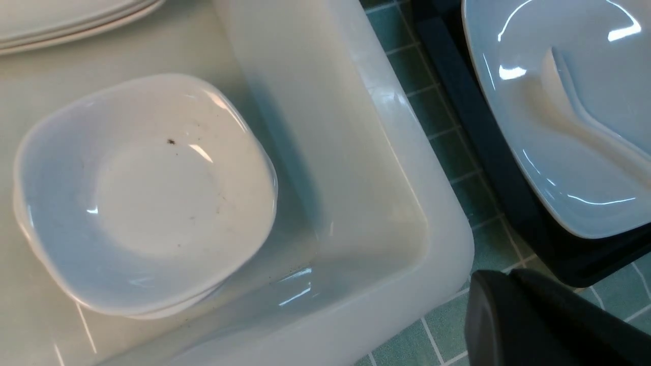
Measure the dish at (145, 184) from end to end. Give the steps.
Real span ≈ 12.6 cm
Edge pixels: (92, 94), (199, 295)
Apparent span = √((199 - 92)² + (295 - 94)²) = 228 px
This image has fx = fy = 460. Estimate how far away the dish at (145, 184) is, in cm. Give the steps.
Depth = focal length · real span / apparent span = 460 · 12.6 / 228 = 25.4 cm
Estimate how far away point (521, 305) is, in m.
0.098
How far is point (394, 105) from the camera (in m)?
0.208
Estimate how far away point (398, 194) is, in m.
0.208
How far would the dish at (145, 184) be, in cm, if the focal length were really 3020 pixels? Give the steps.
Depth = focal length · real span / apparent span = 3020 · 12.6 / 228 = 166.9 cm
